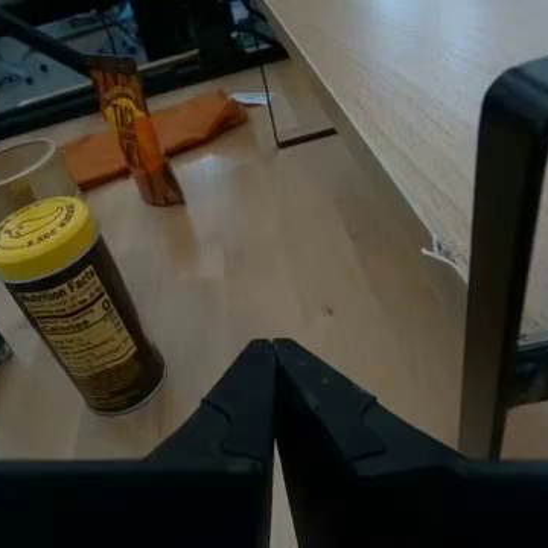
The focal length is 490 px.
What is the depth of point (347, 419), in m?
0.068
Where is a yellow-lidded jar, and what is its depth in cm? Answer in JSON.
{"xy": [63, 305], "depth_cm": 21.9}
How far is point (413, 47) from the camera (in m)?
0.163
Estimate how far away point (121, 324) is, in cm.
24.0
